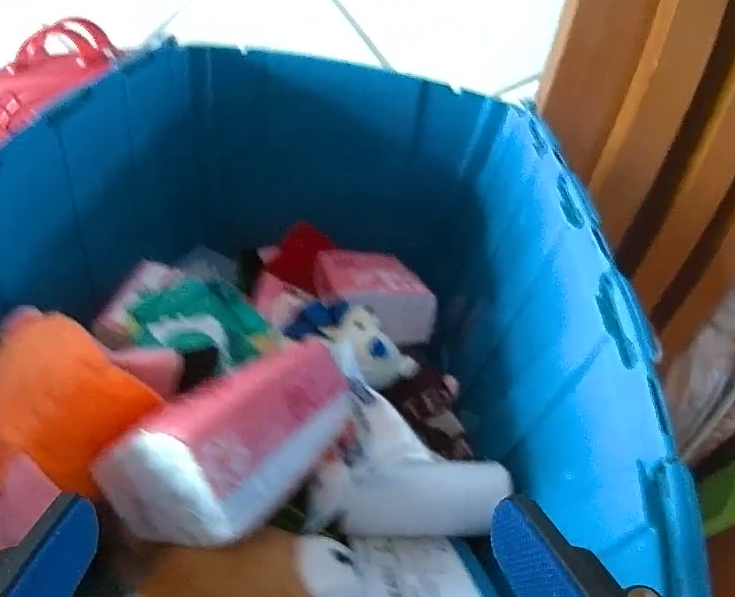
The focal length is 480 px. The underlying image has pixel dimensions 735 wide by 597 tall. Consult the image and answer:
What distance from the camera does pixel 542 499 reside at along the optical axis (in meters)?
0.23

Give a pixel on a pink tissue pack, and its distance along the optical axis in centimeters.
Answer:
(227,456), 17.6 centimeters

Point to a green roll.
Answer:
[734, 495]

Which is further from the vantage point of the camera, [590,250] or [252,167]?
[252,167]

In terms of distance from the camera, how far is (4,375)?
0.20 meters

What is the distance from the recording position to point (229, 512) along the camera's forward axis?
0.548 feet

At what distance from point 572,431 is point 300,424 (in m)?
0.14

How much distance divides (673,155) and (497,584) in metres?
0.69

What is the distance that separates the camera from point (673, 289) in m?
0.79

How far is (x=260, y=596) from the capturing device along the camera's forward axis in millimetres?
165

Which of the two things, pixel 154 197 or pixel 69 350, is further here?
pixel 154 197

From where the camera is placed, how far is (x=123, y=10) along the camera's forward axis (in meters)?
0.65

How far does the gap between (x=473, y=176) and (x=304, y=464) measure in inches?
16.12

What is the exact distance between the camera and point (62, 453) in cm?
18.6

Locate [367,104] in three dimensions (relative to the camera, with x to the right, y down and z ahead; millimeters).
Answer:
(5, -210, 493)

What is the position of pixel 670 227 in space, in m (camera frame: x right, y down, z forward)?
(0.509, -0.130, 0.683)

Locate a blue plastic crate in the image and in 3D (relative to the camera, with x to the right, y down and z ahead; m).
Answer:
(555, 323), at (0.119, 0.013, 0.288)

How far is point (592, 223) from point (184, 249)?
0.45 metres

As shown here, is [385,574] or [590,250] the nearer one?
[385,574]

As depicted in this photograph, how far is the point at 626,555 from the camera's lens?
155 mm
